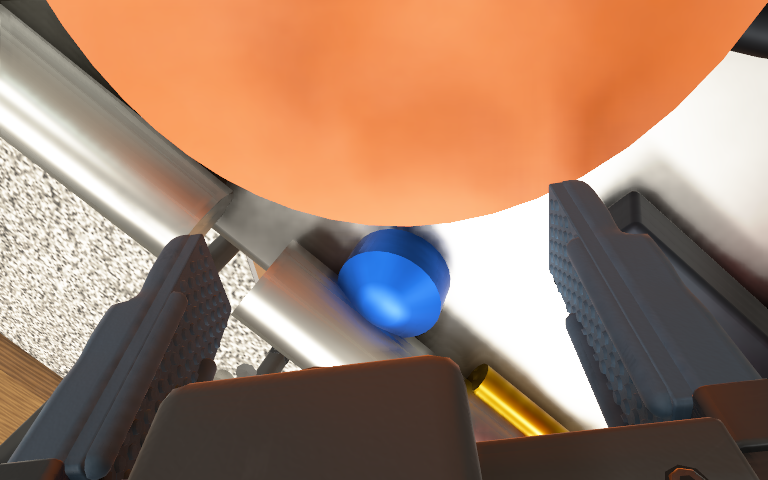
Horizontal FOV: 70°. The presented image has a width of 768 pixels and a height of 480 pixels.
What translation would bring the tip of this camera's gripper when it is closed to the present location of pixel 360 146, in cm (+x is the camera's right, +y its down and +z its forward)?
(-0.7, -3.4, 2.8)

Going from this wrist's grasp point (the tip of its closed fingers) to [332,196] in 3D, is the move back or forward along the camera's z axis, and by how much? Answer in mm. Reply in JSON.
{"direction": "forward", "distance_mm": 43}

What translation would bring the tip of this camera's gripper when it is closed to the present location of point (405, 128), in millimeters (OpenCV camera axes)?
(8, -39, 19)

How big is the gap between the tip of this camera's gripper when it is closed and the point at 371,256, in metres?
0.182

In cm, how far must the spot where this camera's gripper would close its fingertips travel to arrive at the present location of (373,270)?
18.2

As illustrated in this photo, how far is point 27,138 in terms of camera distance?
0.325 meters

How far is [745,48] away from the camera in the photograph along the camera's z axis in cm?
15.4

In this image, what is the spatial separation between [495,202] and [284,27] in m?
0.087

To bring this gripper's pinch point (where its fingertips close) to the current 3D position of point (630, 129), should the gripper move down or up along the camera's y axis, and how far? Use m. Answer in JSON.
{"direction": "up", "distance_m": 0.034}

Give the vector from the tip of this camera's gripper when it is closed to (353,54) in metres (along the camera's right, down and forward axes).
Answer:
(-0.008, -0.060, 0.011)

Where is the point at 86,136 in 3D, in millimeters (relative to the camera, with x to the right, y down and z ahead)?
(-174, -61, 324)

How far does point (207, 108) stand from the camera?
0.198m

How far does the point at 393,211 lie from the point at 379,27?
62mm

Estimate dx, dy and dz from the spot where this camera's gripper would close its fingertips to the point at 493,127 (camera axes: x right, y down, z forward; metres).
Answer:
(0.034, -0.037, 0.009)

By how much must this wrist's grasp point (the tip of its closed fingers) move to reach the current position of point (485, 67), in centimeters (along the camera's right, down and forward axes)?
(3.0, -5.2, 0.0)

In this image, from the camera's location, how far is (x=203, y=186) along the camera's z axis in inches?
13.50

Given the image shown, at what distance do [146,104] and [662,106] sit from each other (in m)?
0.174

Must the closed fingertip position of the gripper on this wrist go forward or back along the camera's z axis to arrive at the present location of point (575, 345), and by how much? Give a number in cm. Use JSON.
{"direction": "back", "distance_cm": 2.9}

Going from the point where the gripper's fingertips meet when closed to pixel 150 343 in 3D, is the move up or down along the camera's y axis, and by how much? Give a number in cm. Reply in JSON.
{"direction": "down", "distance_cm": 1.9}

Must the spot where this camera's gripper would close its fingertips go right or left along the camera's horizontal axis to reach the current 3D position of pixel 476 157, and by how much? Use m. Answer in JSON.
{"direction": "right", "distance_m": 0.031}
